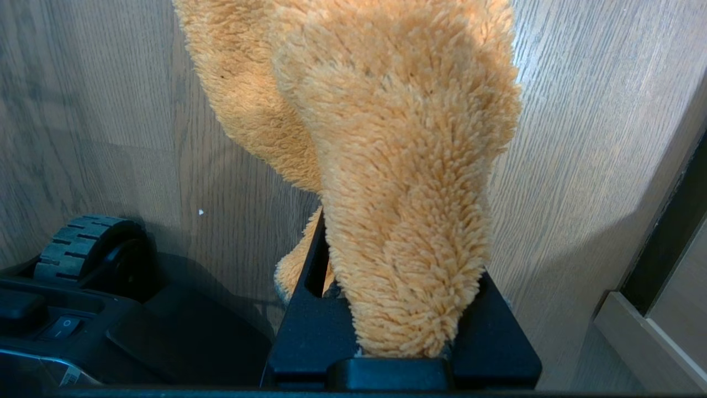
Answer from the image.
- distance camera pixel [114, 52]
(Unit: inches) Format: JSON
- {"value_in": 16.0}
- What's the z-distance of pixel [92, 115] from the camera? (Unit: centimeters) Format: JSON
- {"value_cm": 43.9}
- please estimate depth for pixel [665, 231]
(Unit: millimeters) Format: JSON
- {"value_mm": 420}
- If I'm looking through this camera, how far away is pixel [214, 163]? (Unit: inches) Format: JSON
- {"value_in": 17.6}
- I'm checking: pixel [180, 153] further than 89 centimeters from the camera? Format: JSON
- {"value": false}
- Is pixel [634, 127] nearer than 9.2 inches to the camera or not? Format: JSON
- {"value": false}
